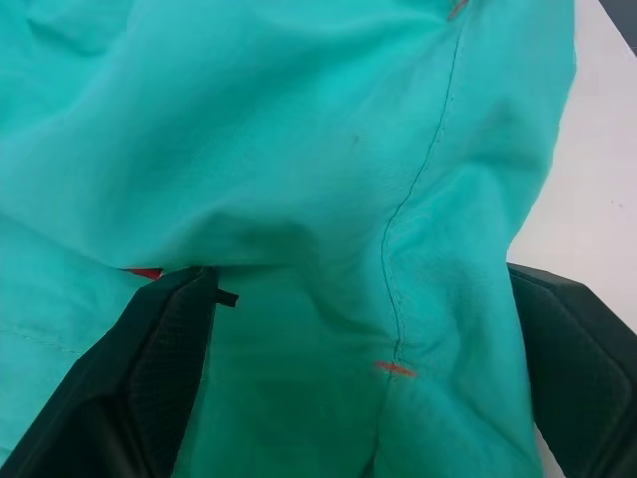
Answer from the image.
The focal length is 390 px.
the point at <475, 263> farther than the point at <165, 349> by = 2.4 centimetres
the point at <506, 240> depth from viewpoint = 9.7 centimetres
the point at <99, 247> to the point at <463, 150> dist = 8.8 centimetres
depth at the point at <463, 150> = 8.5 centimetres
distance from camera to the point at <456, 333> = 9.0 centimetres
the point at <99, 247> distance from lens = 9.4 centimetres
